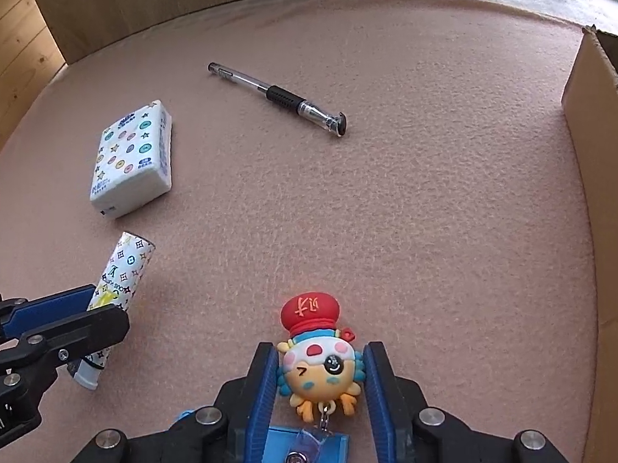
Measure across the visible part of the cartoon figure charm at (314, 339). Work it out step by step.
True span ≈ 4.5 cm
Endpoints: (307, 293), (327, 416)
Span in pixels = √((327 - 307)² + (416 - 293)²) = 125 px
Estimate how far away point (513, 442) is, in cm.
6.4
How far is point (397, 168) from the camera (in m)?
0.165
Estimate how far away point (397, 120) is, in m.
0.177
